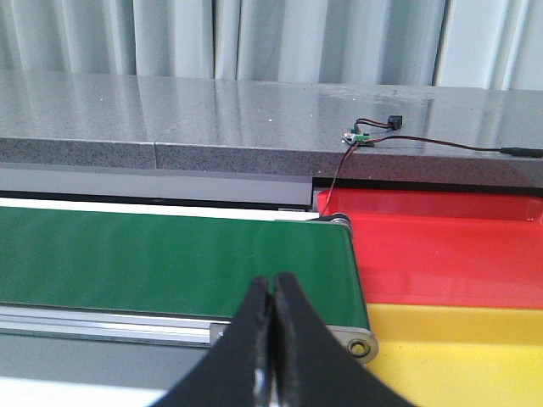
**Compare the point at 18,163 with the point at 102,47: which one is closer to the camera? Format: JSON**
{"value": "point at 18,163"}

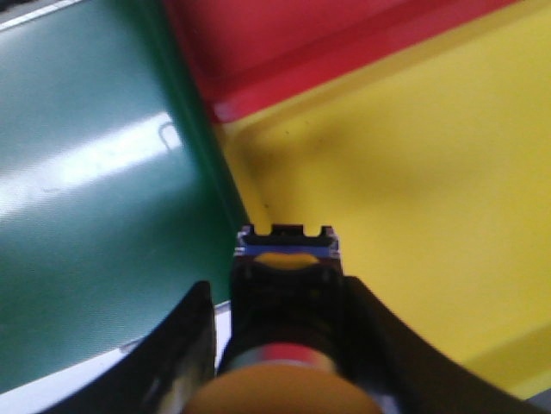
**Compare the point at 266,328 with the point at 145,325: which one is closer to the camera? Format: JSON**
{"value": "point at 266,328"}

